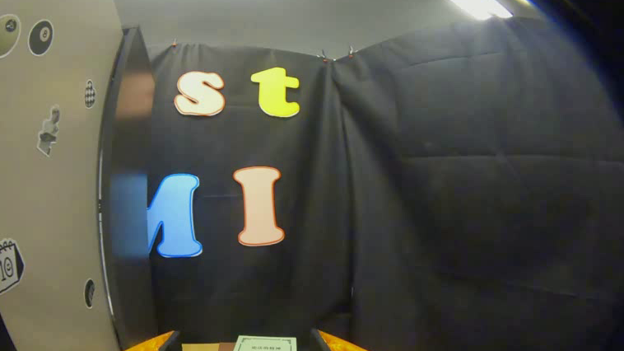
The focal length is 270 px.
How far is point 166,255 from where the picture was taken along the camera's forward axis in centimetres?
71.5

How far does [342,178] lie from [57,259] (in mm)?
865

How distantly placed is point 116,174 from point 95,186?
0.160 ft

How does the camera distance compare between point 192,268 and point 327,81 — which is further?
point 327,81

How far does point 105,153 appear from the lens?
302 mm

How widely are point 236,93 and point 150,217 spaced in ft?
2.043

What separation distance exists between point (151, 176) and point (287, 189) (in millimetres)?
479

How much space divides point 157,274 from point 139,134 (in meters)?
0.532

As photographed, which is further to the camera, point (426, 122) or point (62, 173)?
point (426, 122)

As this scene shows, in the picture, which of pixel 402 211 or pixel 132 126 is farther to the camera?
pixel 402 211

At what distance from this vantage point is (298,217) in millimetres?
917

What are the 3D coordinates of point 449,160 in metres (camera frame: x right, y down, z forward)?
(0.394, -0.068, 0.678)

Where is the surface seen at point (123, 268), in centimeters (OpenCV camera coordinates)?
(-31.7, 17.1, 33.2)

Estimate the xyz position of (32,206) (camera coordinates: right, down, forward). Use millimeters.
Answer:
(-252, 15, 135)

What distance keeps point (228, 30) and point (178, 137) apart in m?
0.706

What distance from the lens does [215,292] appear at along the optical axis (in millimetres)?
754

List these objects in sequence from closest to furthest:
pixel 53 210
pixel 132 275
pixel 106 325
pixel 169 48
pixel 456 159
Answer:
pixel 53 210 < pixel 106 325 < pixel 132 275 < pixel 456 159 < pixel 169 48

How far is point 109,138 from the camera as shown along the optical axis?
308 mm

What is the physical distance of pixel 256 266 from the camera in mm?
827

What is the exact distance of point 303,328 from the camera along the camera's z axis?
820mm

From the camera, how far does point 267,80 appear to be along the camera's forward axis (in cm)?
102.6

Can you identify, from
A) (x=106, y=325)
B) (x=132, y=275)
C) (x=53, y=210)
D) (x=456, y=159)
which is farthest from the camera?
(x=456, y=159)

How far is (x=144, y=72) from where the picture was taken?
0.497m
